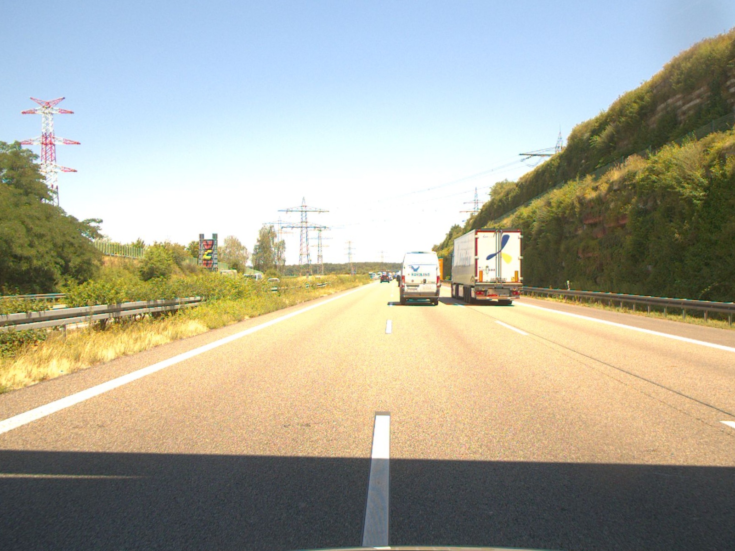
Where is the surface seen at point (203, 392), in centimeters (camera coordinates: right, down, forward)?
(-212, 144, 968)

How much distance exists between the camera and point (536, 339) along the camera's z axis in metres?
18.0

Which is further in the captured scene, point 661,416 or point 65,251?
point 65,251

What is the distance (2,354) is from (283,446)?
701 cm

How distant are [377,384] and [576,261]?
163 feet

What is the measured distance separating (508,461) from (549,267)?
62.3m

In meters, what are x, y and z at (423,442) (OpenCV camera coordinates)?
(0.51, 1.47, 6.82)

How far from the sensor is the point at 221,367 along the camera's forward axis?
40.3ft

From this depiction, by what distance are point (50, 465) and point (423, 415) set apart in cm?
385

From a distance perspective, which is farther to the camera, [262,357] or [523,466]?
[262,357]

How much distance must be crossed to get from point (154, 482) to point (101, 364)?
7991 millimetres

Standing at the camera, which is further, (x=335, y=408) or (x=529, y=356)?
(x=529, y=356)

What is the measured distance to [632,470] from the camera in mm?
5790

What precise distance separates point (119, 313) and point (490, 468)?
1403 cm

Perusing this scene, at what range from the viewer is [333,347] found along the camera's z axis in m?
15.7

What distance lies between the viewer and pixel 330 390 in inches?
389

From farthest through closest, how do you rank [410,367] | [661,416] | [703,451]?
[410,367] → [661,416] → [703,451]

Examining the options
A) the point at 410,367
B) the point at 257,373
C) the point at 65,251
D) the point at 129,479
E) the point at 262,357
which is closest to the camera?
the point at 129,479

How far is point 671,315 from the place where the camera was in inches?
1133

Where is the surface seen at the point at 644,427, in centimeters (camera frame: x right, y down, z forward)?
(284, 148, 750)

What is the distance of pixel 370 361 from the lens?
13168 millimetres

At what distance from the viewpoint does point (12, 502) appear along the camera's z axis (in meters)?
5.06

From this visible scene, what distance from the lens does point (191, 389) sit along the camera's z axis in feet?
32.7
